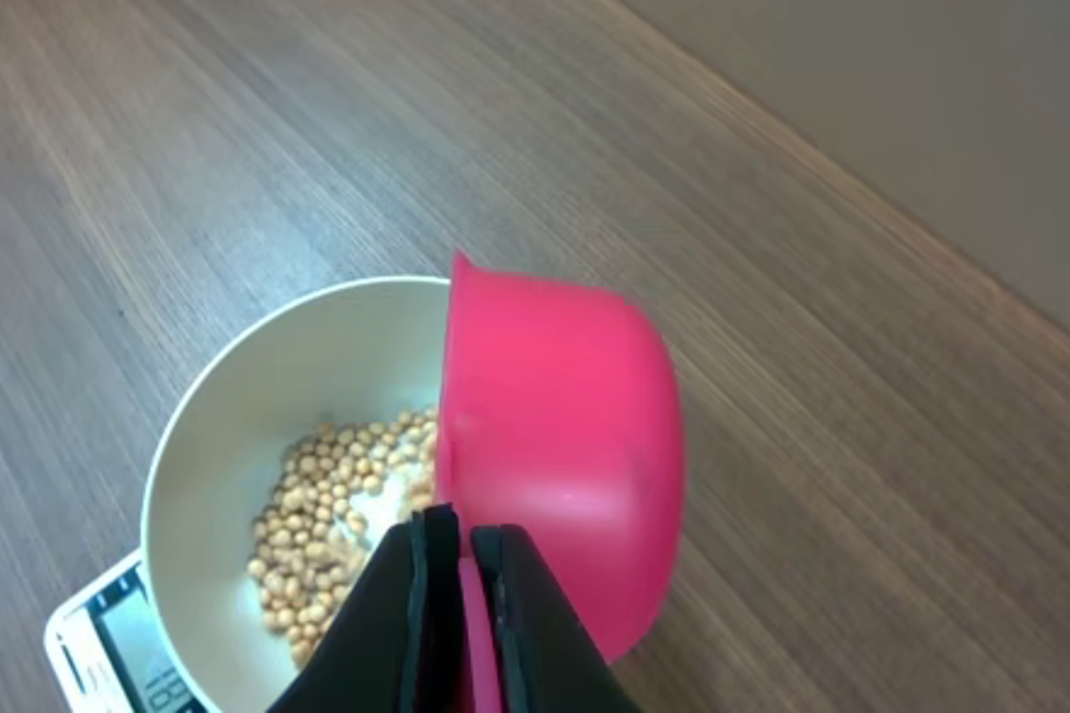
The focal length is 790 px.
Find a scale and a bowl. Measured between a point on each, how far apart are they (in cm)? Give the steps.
Scale: pixel (105, 643), depth ≈ 31.5 cm
Bowl: pixel (336, 360), depth ≈ 32.3 cm
Difference in the image plane ≈ 14.7 cm
Depth difference = 32.3 - 31.5 = 0.8 cm
Distance = √(difference in the image plane² + depth difference²) = √(14.7² + 0.8²) = 14.7 cm
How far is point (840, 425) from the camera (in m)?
0.379
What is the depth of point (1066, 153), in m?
0.360
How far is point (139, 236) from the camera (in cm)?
44.6
